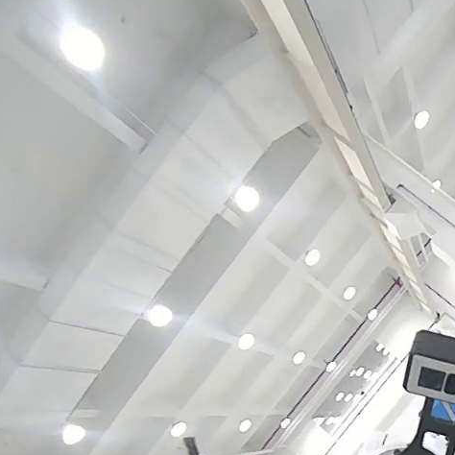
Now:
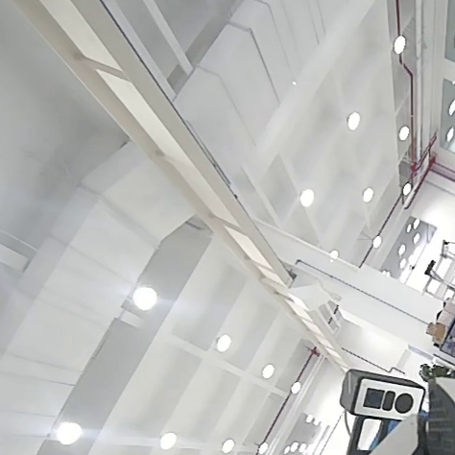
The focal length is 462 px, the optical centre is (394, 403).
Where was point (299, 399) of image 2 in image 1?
[374, 327]
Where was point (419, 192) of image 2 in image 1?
out of view
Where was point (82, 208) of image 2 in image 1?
[201, 97]
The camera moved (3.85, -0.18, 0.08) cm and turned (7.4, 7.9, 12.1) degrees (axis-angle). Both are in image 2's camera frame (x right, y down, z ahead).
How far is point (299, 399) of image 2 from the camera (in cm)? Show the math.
In image 1: (374, 327)
Lens distortion: small
With the camera's turn undone = (374, 327) rotated by (-7.4, -7.9, -12.1) degrees = (301, 399)
Parallax in x = 301 - 299 = 2 px, too small to triangulate
Depth by eye ≈ 753.0 cm
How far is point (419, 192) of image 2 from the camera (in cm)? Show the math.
In image 1: out of view, so can't triangulate
Depth by eye ≈ 746.7 cm
